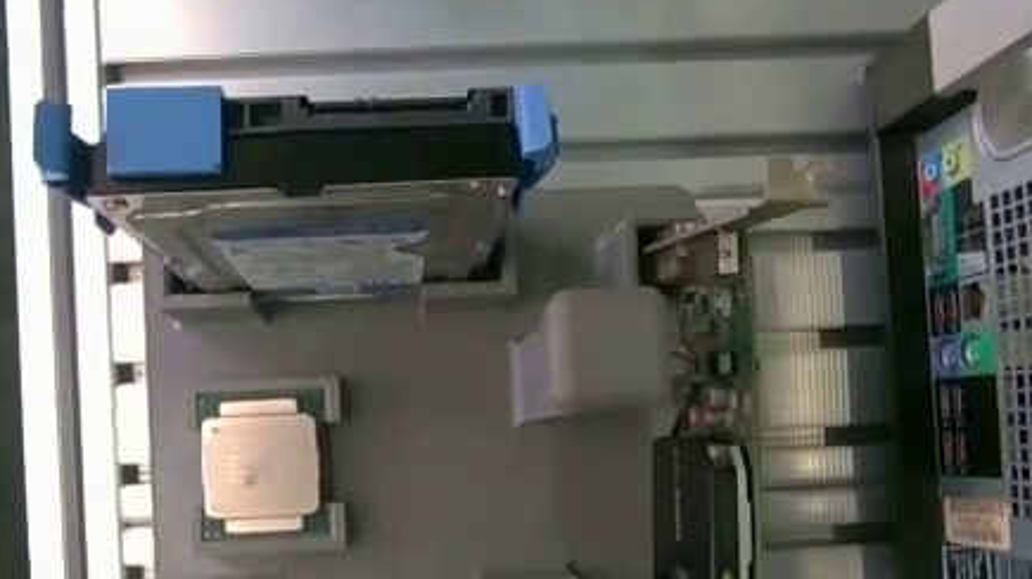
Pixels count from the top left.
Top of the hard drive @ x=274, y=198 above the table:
165 millimeters.
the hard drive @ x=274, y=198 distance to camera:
220 millimeters.
